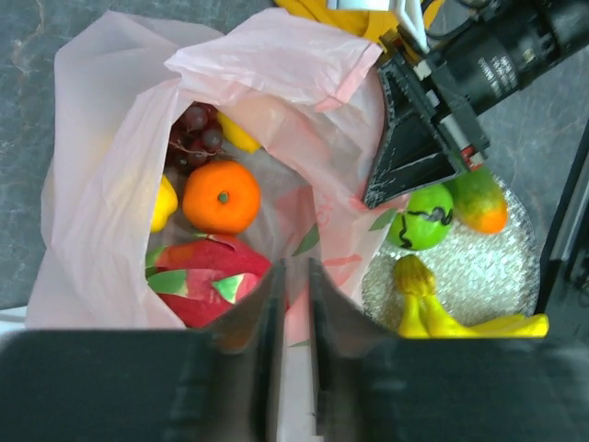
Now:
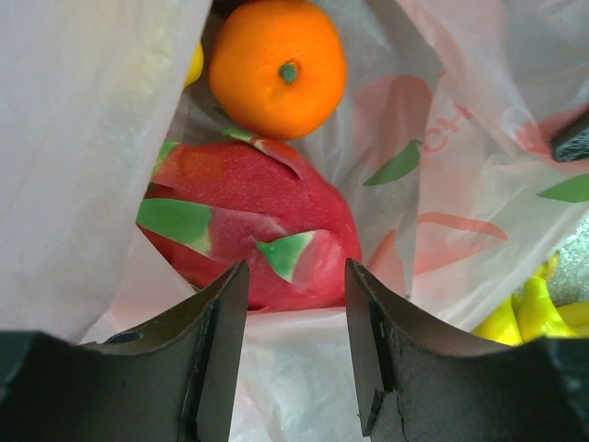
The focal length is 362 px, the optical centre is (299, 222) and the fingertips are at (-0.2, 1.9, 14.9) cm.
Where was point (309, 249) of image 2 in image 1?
[242, 284]
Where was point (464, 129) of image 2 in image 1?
[335, 207]
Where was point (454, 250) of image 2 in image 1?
[342, 277]
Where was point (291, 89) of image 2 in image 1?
[226, 205]
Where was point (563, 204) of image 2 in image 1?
[378, 231]
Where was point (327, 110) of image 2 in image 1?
[251, 213]
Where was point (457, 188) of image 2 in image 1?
[339, 241]
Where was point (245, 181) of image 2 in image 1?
[204, 256]
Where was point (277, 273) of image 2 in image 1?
[226, 300]
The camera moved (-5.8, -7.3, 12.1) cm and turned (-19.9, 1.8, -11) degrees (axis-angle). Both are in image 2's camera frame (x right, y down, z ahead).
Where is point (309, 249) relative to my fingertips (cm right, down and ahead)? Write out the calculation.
Match in image 1: (242, 284)
Lens distortion: small
With the camera's turn undone = (242, 284) rotated by (19.9, -1.8, 11) degrees = (231, 144)
Parallax in y = 144 - 249 = -105 px
Pixels from centre = 144 - 222 = -78 px
Depth = (focal length * move down - pixels from centre * move ahead) / parallax = (362 * (-7.3) - (-78) * 12.1) / (-105) = (-2642.6 - (-943.8)) / (-105) = -1698.8 / (-105) = 16.2 cm
Right of the camera = (x - centre x) * depth / focal length = (309 - 299) * 16.2 / 362 = 0.4 cm
Down from the camera = (y - centre y) * depth / focal length = (249 - 222) * 16.2 / 362 = 1.2 cm
From the fingertips = (right, down, depth) - fingertips = (0.4, 1.2, 16.2) - (-0.2, 1.9, 14.9) = (0.6, -0.7, 1.3) cm
Would closing now pinch that exact spot? maybe
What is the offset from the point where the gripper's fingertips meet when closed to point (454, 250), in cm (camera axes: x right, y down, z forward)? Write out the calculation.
Match in image 1: (342, 277)
Lens distortion: small
With the camera's turn undone = (342, 277) rotated by (19.9, -1.8, 11) degrees = (332, 157)
Parallax in x = 332 - 454 = -122 px
Pixels from centre = 332 - 299 = 33 px
Depth = (focal length * move right - pixels from centre * move ahead) / parallax = (362 * (-5.8) - 33 * 12.1) / (-122) = (-2099.6 - 399.3) / (-122) = -2498.9 / (-122) = 20.5 cm
Right of the camera = (x - centre x) * depth / focal length = (454 - 299) * 20.5 / 362 = 8.8 cm
Down from the camera = (y - centre y) * depth / focal length = (250 - 222) * 20.5 / 362 = 1.6 cm
From the fingertips = (right, down, depth) - fingertips = (8.8, 1.6, 20.5) - (-0.2, 1.9, 14.9) = (9.0, -0.3, 5.6) cm
Would closing now pinch that exact spot? no
